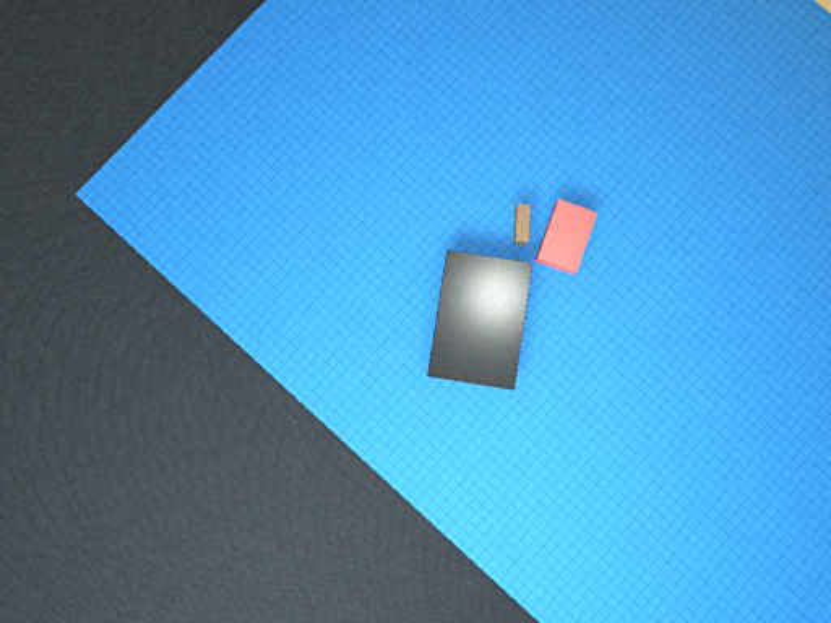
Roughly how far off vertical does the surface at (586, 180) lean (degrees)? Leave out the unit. 90
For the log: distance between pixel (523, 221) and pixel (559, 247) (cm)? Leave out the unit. 8
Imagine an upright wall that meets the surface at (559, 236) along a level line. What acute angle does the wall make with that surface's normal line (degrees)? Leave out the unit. 0
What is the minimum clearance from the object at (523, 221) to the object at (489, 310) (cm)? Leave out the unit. 4
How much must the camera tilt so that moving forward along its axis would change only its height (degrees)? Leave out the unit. 5
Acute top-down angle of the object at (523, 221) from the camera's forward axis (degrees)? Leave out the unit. 1
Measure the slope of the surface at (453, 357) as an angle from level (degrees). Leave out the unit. 0
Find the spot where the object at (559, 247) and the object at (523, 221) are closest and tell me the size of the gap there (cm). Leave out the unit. 2
